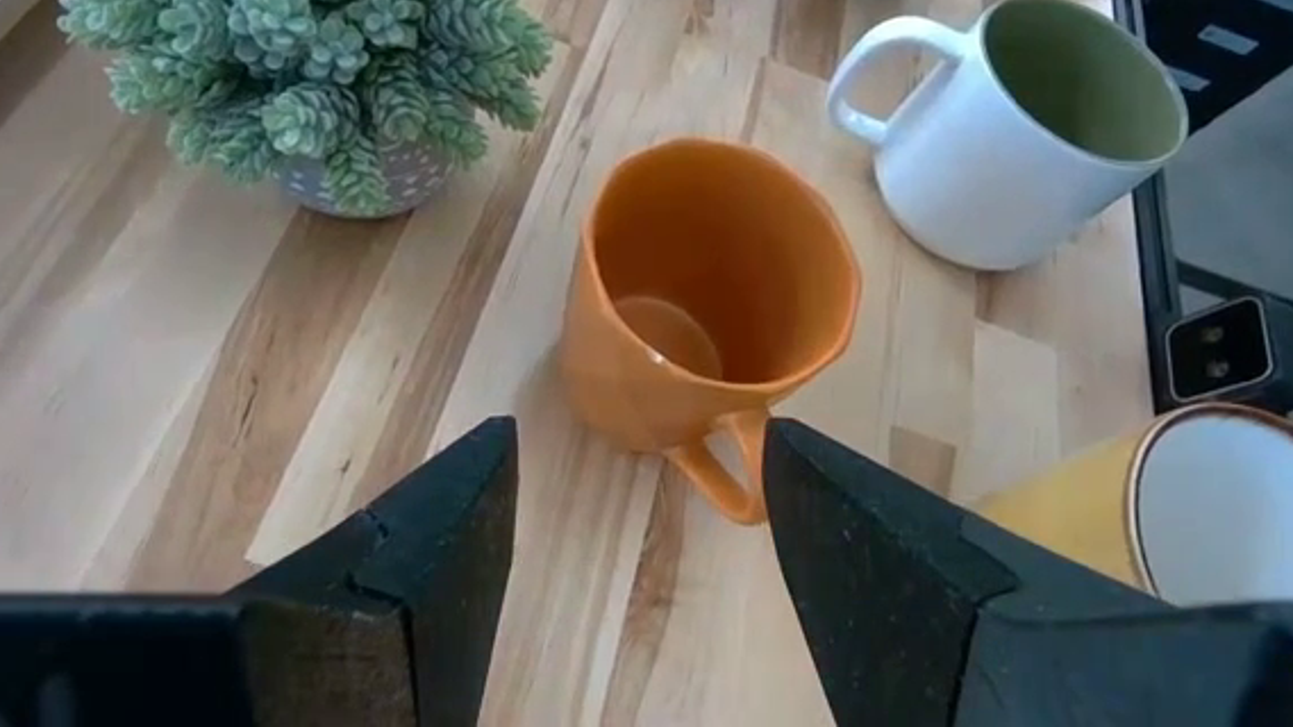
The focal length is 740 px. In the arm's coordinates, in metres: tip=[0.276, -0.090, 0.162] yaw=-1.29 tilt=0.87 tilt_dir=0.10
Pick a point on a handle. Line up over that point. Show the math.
Handle: pixel (894, 32)
Going straight down, the gripper lands at: (517, 608)
Gap right in the picture ≈ 0.145 m
Gap up in the picture ≈ 0.225 m
Picture right, in the arm's axes = (cos(yaw), sin(yaw)) = (cos(-1.29), sin(-1.29)) = (0.277, -0.961)
Picture up, in the arm's axes = (-sin(yaw), cos(yaw)) = (0.961, 0.277)
Move = gap right × picture right + gap up × picture up = 0.145 × (0.277, -0.961) + 0.225 × (0.961, 0.277) = (0.256, -0.077) m
Goal = tip + move = (0.276, -0.090) + (0.256, -0.077) = (0.532, -0.167) m
Length of the move = √(0.256² + (-0.077)²) = 0.267 m
Already lined up (within 0.02 m)? 0.267 ≥ 0.02, so no
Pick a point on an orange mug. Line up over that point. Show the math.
Orange mug: pixel (719, 282)
Going straight down, the gripper lands at: (517, 608)
Gap right in the picture ≈ 0.071 m
Gap up in the picture ≈ 0.118 m
Picture right, in the arm's axes = (cos(yaw), sin(yaw)) = (cos(-1.29), sin(-1.29)) = (0.277, -0.961)
Picture up, in the arm's axes = (-sin(yaw), cos(yaw)) = (0.961, 0.277)
Move = gap right × picture right + gap up × picture up = 0.071 × (0.277, -0.961) + 0.118 × (0.961, 0.277) = (0.133, -0.036) m
Goal = tip + move = (0.276, -0.090) + (0.133, -0.036) = (0.409, -0.126) m
Length of the move = √(0.133² + (-0.036)²) = 0.138 m
Already lined up (within 0.02 m)? 0.138 ≥ 0.02, so no
